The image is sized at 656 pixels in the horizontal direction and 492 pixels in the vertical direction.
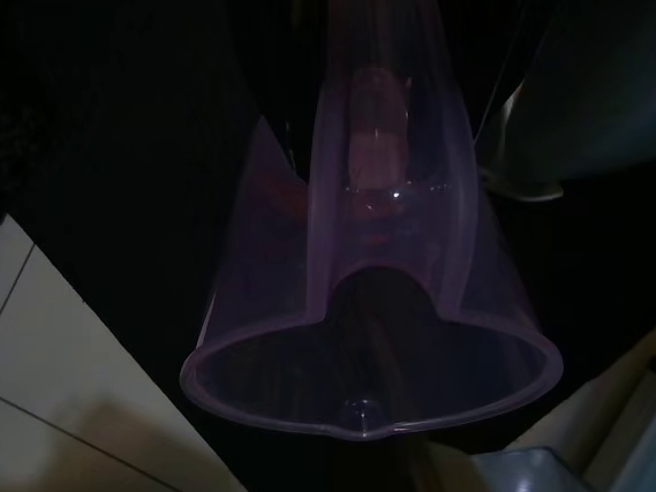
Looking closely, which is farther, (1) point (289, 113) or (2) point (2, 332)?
(2) point (2, 332)

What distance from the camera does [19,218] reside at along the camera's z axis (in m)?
0.631

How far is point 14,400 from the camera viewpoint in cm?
67.5

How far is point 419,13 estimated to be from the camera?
0.074 meters

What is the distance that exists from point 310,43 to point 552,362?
3.72 inches

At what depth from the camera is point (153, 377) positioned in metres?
0.649

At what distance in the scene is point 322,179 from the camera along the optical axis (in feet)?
0.237

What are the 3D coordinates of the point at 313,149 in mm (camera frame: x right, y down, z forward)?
(-2, -15, 71)

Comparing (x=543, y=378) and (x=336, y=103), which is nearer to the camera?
(x=336, y=103)

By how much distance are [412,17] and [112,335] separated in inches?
27.36

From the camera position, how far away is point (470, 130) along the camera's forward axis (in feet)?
0.229

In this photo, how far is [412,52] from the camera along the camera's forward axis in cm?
7.4

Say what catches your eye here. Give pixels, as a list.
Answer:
- translucent purple measuring cup (371, 304)

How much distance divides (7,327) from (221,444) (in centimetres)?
36.1

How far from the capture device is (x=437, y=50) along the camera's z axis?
7.2cm

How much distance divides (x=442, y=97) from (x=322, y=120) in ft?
0.064

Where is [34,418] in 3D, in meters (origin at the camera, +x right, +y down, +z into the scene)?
(-0.429, 0.252, 0.668)

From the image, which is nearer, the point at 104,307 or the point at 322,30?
the point at 322,30
